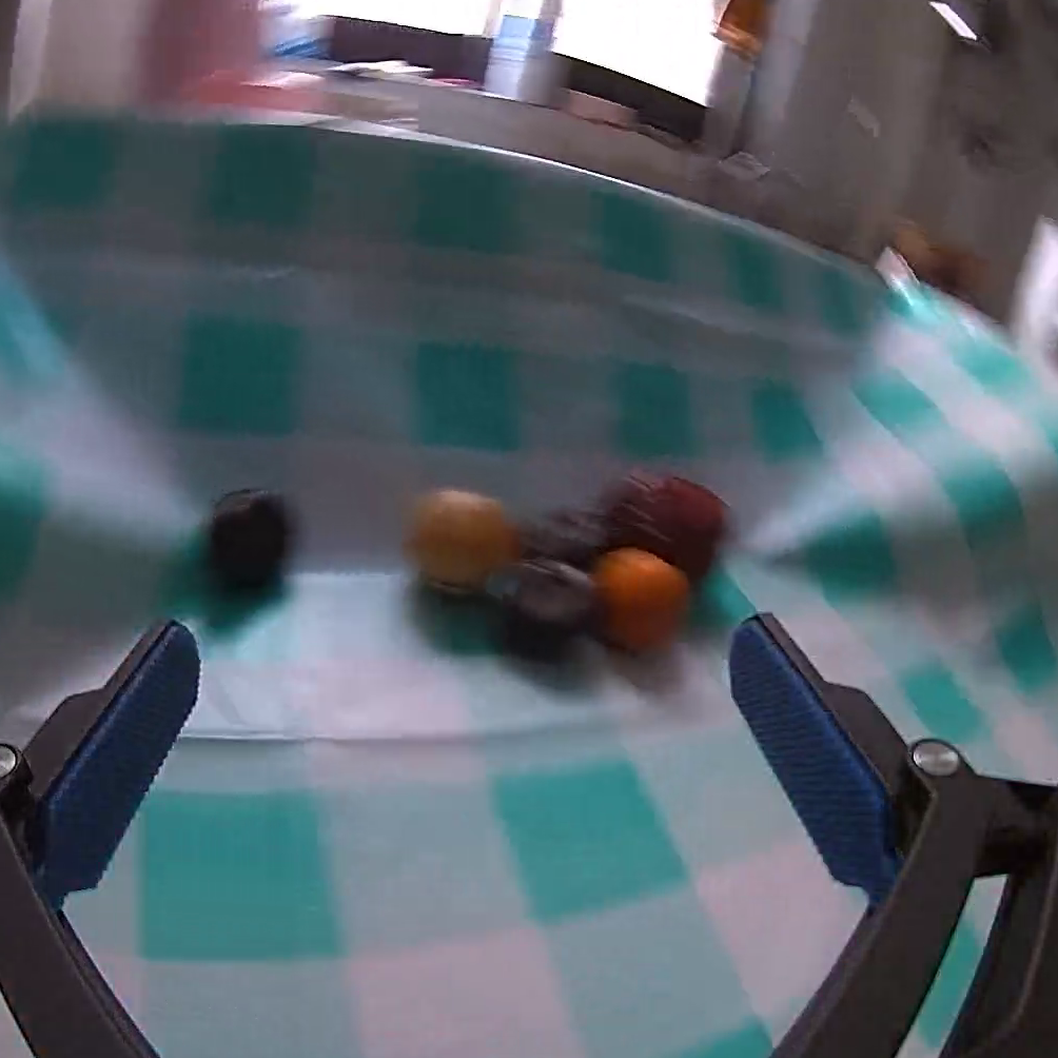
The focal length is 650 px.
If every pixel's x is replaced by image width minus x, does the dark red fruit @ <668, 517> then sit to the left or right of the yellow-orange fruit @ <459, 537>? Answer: left
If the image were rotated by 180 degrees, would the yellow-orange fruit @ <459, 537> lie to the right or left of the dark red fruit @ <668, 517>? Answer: right
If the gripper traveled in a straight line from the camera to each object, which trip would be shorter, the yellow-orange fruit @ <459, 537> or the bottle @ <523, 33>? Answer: the yellow-orange fruit
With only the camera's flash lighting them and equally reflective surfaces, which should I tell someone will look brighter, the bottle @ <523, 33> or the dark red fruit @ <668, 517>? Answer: the dark red fruit
